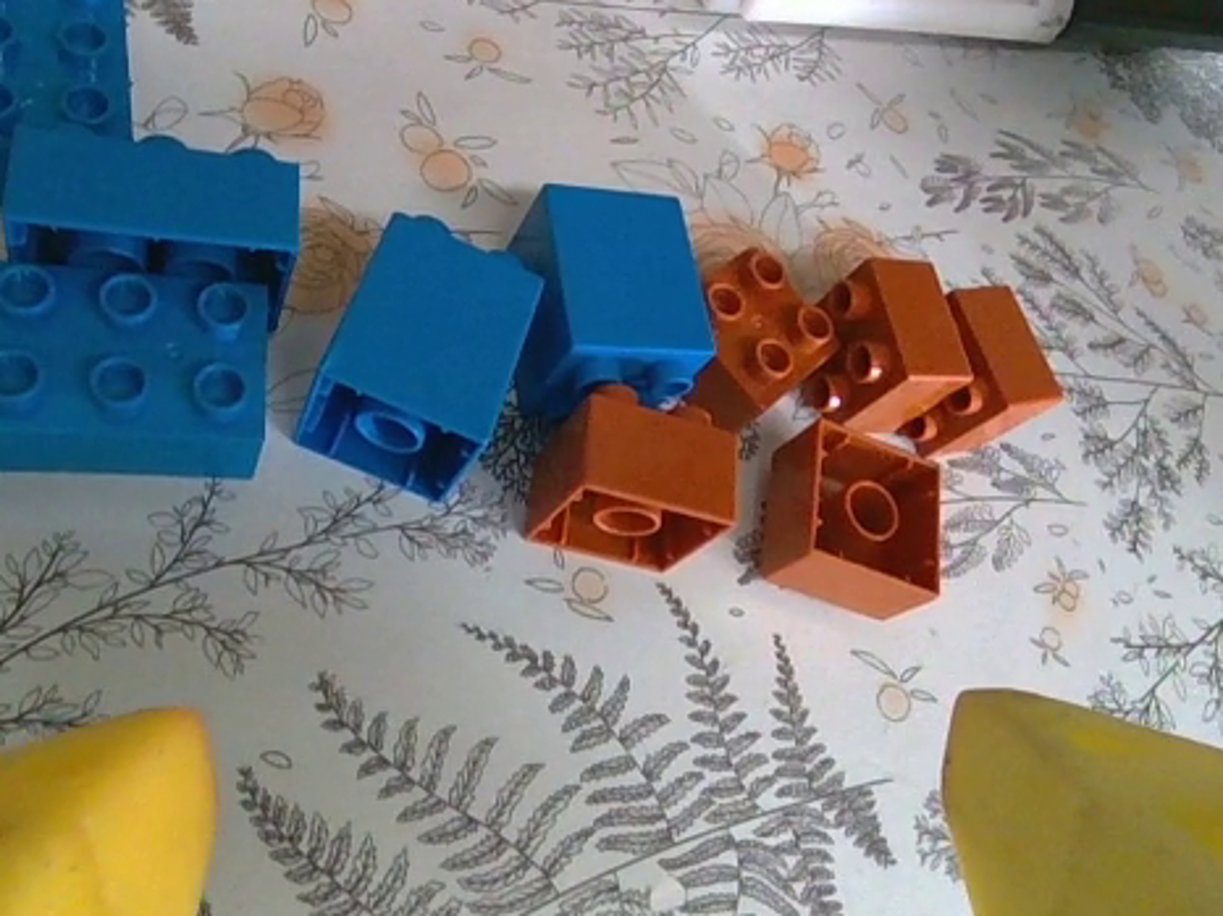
When passing the blue lego near (421,360) over to the orange-brown block near (636,481), does the object travel rightward in the photo? Answer: yes
Which way would a fan aimed from the blue lego near (421,360) at the orange-brown block near (636,481) push the air, left or right as seen by the camera? Answer: right
